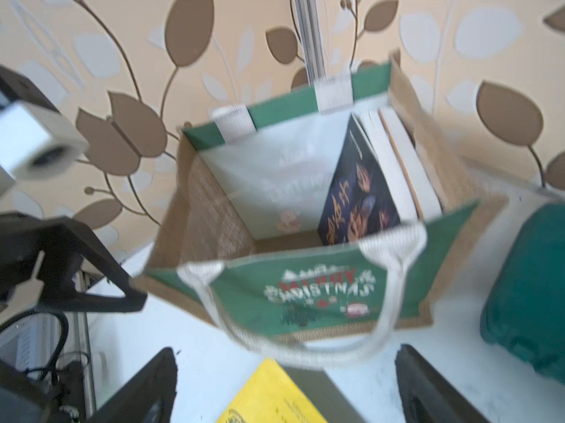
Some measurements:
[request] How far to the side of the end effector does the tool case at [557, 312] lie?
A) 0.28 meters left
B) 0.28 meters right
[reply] B
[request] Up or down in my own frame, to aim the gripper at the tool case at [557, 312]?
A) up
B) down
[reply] B
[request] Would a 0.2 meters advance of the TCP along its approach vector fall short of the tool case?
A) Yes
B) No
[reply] B
